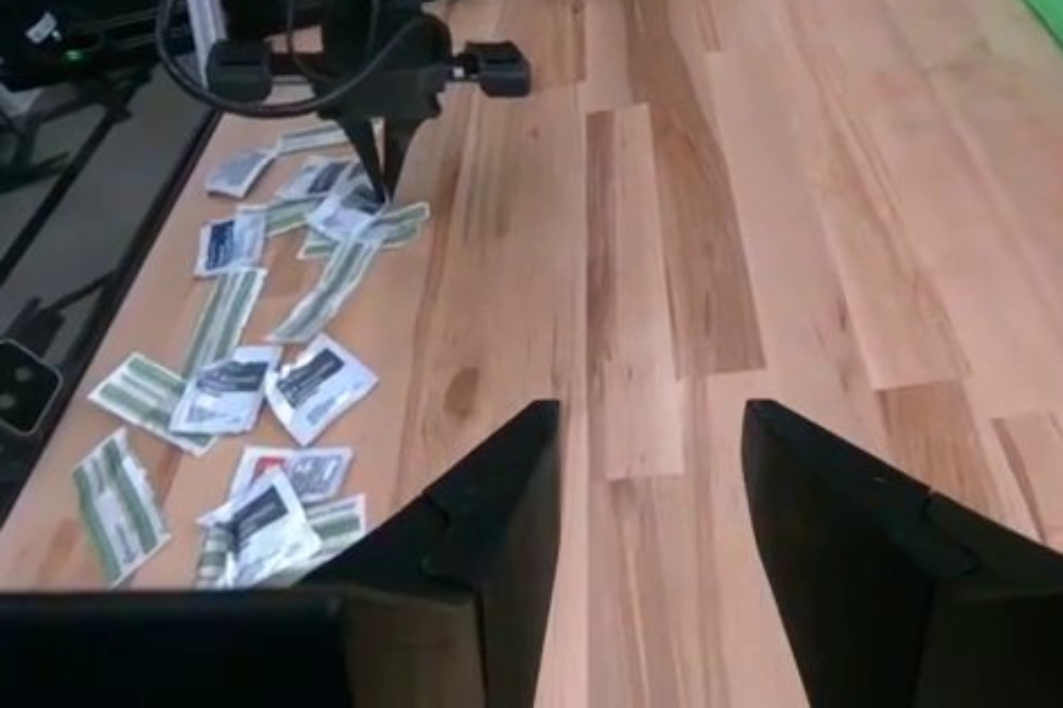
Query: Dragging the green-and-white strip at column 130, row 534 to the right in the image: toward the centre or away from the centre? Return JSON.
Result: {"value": "toward the centre"}
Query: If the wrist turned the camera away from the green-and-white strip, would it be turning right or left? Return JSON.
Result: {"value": "right"}
